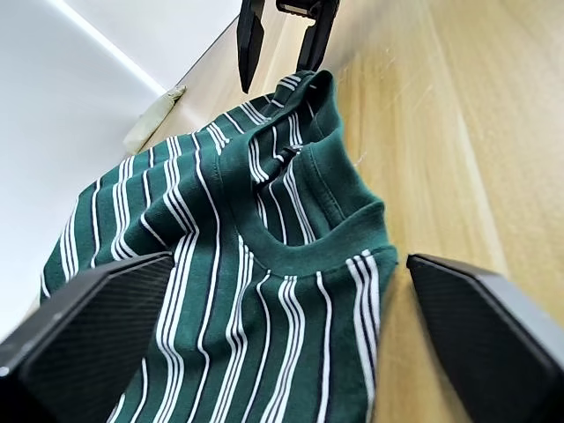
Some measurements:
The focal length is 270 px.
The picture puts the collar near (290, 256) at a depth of twelve centimetres.
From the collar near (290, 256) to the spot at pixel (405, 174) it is seven centimetres.
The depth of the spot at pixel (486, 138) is eleven centimetres.
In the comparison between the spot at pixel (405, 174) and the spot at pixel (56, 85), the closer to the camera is the spot at pixel (405, 174).
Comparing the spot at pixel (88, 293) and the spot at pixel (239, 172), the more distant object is the spot at pixel (239, 172).
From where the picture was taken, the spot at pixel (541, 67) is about eleven centimetres away.
